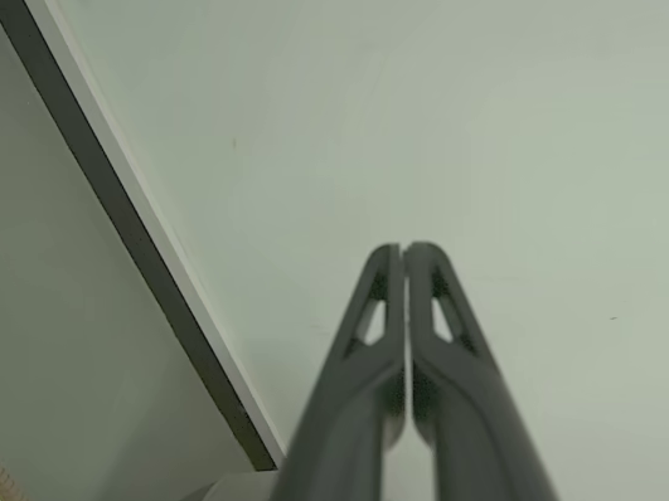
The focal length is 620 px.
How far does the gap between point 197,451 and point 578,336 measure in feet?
1.827

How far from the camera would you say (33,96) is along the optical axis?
70.3cm

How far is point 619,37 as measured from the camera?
56.5 cm

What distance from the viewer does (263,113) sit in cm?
68.1

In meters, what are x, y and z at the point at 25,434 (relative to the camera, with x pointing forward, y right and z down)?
(0.647, -0.306, 0.183)

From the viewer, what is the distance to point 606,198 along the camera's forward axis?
2.186ft

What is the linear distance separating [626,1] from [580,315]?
15.39 inches

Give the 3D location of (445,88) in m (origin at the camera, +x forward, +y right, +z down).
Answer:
(0.627, 0.117, -0.170)

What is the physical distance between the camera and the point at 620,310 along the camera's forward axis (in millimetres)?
751

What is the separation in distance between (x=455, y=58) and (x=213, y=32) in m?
0.251

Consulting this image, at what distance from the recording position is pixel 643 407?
33.07 inches

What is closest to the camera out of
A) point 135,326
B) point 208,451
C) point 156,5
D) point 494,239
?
point 156,5

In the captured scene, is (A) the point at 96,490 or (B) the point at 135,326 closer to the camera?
(A) the point at 96,490

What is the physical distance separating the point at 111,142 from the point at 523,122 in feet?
1.529

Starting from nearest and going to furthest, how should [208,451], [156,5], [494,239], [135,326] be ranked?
[156,5] < [494,239] < [135,326] < [208,451]

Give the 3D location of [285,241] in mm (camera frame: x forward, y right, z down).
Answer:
(779, -59, -13)

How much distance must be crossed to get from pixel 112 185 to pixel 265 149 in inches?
7.81

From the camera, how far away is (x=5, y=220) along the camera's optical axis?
656mm

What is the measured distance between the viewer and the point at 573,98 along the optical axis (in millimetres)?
608

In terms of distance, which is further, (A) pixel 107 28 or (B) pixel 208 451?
(B) pixel 208 451

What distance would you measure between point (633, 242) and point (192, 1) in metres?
0.556

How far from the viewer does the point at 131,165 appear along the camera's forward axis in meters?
0.744

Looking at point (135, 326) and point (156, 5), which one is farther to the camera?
point (135, 326)
